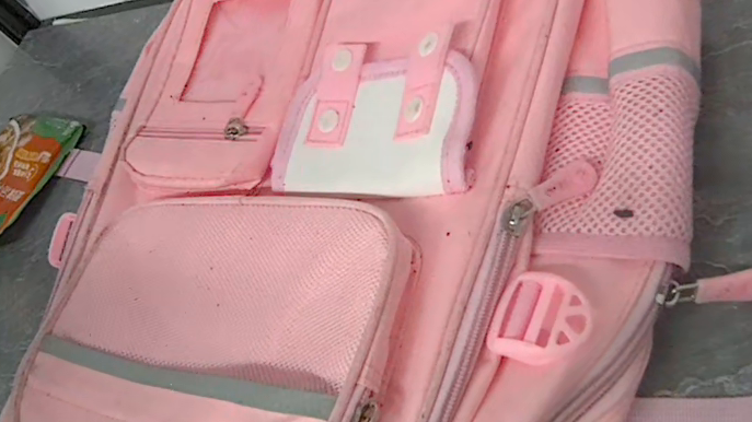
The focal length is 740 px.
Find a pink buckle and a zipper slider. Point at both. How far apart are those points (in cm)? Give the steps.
Pink buckle: at (541, 317), depth ≈ 27.7 cm
Zipper slider: at (745, 285), depth ≈ 28.3 cm
Offset in the image plane ≈ 8.1 cm
Depth offset = 28.3 - 27.7 = 0.6 cm
Straight-line distance = √(offset in the image plane² + depth offset²) = √(8.1² + 0.6²) = 8.1 cm
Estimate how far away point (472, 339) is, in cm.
28.4
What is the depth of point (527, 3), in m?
0.363
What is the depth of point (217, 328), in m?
0.352
